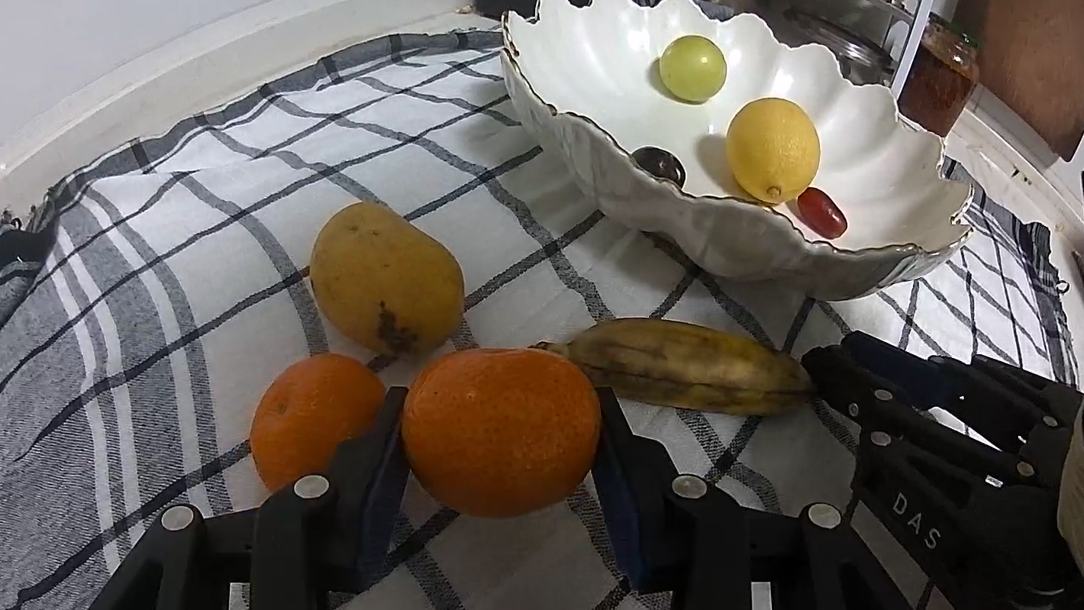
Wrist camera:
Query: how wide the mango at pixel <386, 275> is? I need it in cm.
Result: 4.6 centimetres wide.
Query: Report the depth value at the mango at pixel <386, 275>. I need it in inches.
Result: 5.9 inches or so.
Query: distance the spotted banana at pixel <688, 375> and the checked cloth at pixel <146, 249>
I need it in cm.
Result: Straight line: 26.4 centimetres.
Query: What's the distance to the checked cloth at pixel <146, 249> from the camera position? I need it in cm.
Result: The camera is 20.2 centimetres from the checked cloth at pixel <146, 249>.
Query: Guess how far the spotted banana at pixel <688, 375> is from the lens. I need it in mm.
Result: Estimated at 143 millimetres.
